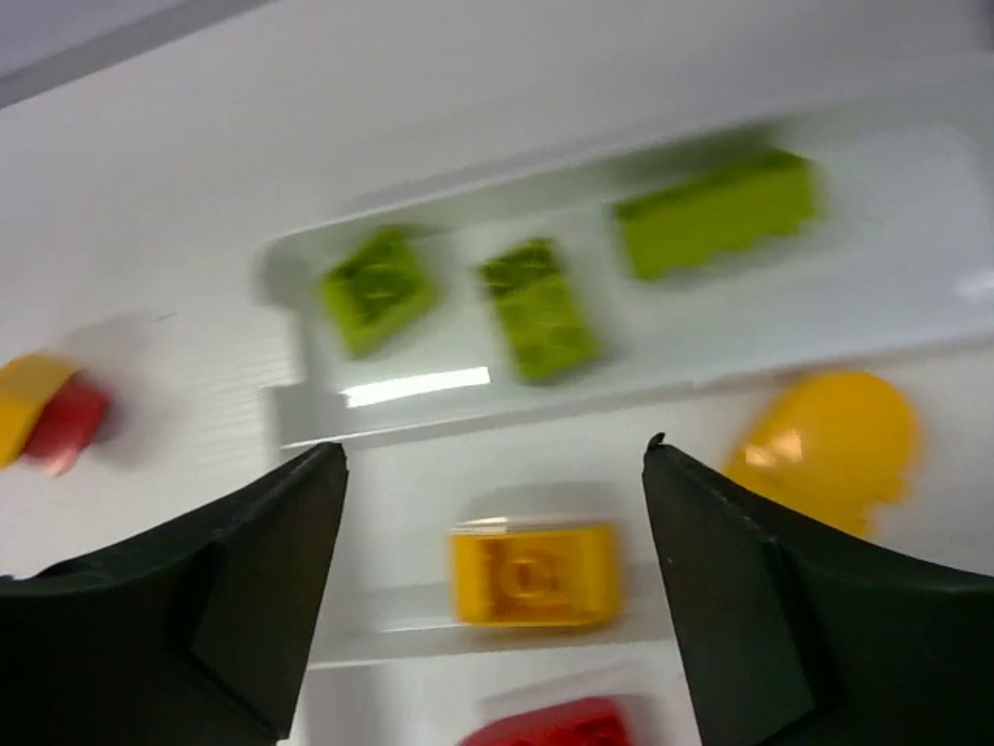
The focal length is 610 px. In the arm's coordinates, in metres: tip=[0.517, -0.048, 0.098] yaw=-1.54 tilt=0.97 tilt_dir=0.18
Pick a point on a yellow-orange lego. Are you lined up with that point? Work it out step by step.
Yellow-orange lego: pixel (553, 575)
Where the gripper would land if it went straight down: (546, 447)
Error right in the image ≈ 0.005 m
Error up in the image ≈ -0.043 m
Image right, in the arm's axes = (cos(yaw), sin(yaw)) = (cos(-1.54), sin(-1.54)) = (0.031, -1.000)
Image up, in the arm's axes = (-sin(yaw), cos(yaw)) = (1.000, 0.031)
Move = error right × image right + error up × image up = 0.005 × (0.031, -1.000) + (-0.043) × (1.000, 0.031) = (-0.043, -0.006) m
Goal = tip + move = (0.517, -0.048) + (-0.043, -0.006) = (0.474, -0.054) m
Length of the move = √((-0.043)² + (-0.006)²) = 0.043 m
Lined up (within 0.02 m)? 0.043 ≥ 0.02, so no
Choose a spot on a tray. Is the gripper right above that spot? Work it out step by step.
Tray: pixel (889, 275)
Where the gripper would land if it went straight down: (546, 447)
Error right in the image ≈ 0.121 m
Error up in the image ≈ 0.058 m
Image right, in the arm's axes = (cos(yaw), sin(yaw)) = (cos(-1.54), sin(-1.54)) = (0.031, -1.000)
Image up, in the arm's axes = (-sin(yaw), cos(yaw)) = (1.000, 0.031)
Move = error right × image right + error up × image up = 0.121 × (0.031, -1.000) + 0.058 × (1.000, 0.031) = (0.062, -0.119) m
Goal = tip + move = (0.517, -0.048) + (0.062, -0.119) = (0.579, -0.167) m
Length of the move = √(0.062² + (-0.119)²) = 0.134 m
Lined up (within 0.02 m)? 0.134 ≥ 0.02, so no
